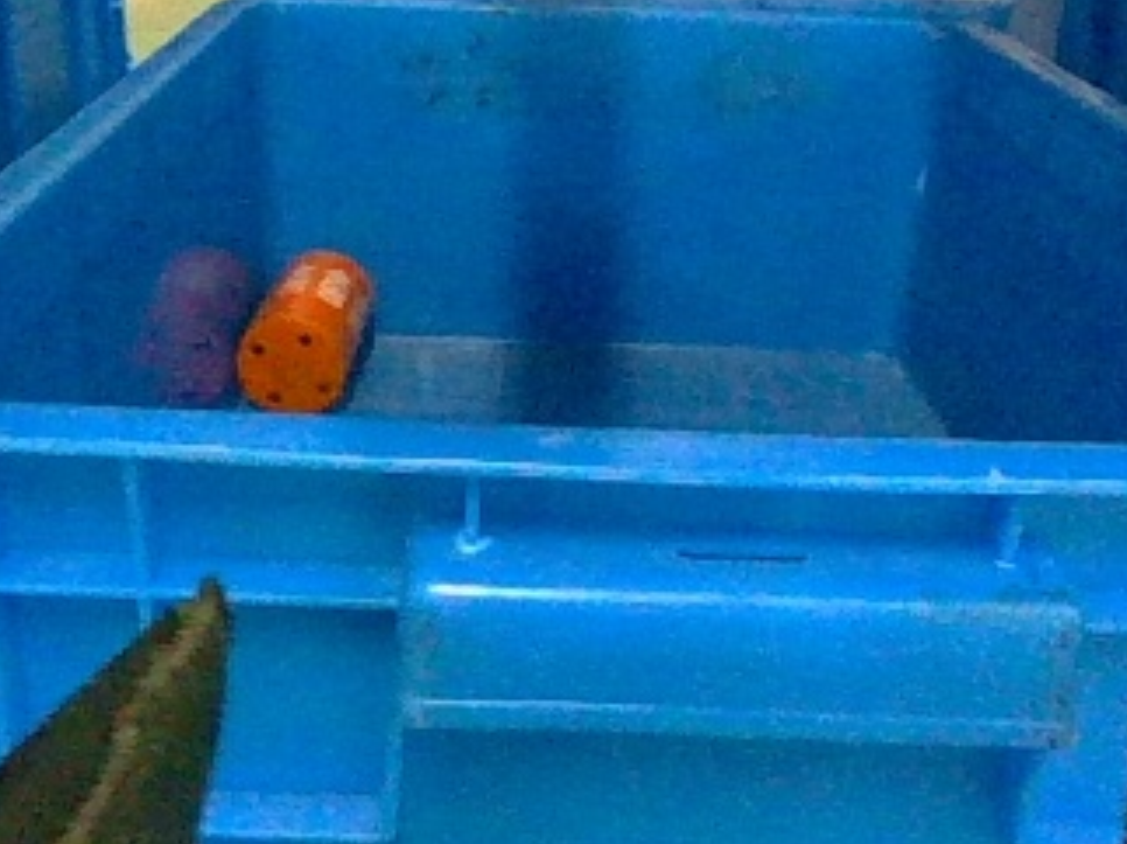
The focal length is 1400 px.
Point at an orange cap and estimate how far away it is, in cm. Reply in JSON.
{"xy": [299, 351], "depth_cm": 54.7}
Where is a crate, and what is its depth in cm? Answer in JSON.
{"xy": [834, 383], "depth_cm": 62.3}
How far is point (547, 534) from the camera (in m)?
0.216
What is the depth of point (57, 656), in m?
0.234
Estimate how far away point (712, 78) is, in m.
0.605
